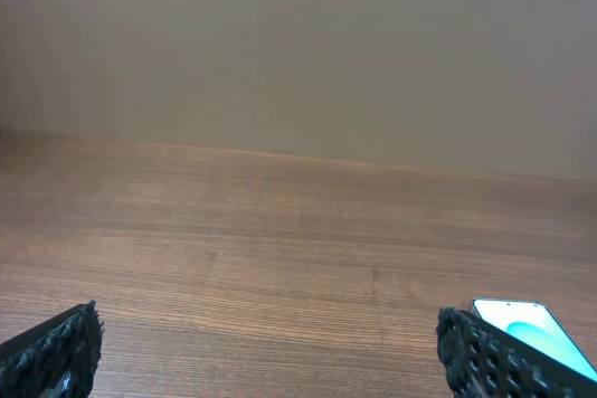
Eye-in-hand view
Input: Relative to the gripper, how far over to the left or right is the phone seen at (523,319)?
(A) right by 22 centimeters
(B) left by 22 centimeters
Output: A
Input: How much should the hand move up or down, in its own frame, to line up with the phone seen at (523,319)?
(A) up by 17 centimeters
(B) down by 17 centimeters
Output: B
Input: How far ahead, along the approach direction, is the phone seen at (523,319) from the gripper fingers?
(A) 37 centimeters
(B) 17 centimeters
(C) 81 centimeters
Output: B
